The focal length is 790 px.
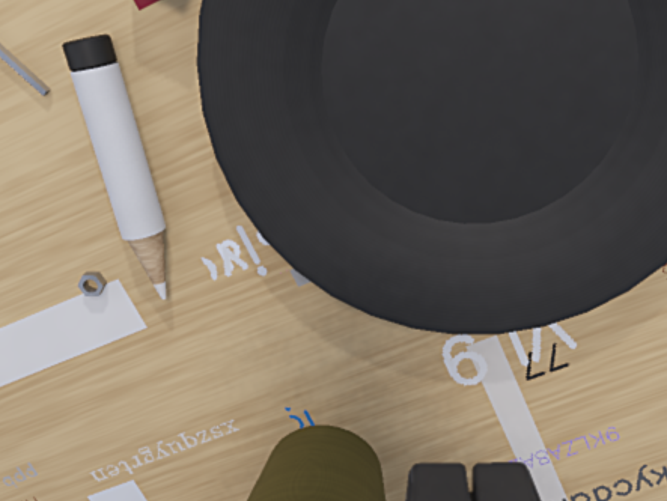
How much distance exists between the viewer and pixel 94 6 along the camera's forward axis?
304 mm

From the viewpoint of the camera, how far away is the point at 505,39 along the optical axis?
0.949 feet

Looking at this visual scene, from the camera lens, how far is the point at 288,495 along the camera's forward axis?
30.7 centimetres

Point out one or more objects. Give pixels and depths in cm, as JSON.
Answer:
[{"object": "plate", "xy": [485, 69], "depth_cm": 29.4}, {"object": "nut", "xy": [95, 279], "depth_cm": 34.0}, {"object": "marker", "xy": [119, 151], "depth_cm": 30.6}]

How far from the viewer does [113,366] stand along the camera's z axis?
36.1 centimetres

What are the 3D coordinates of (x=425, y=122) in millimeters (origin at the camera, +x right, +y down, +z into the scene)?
(36, -49, 303)

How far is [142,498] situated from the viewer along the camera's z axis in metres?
0.386

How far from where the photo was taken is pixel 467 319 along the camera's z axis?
0.320 metres

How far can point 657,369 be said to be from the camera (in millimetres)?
336

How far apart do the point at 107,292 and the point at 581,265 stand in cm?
20.0

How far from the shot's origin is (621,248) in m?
0.305

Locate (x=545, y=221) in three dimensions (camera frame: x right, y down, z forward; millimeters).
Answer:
(85, -11, 311)
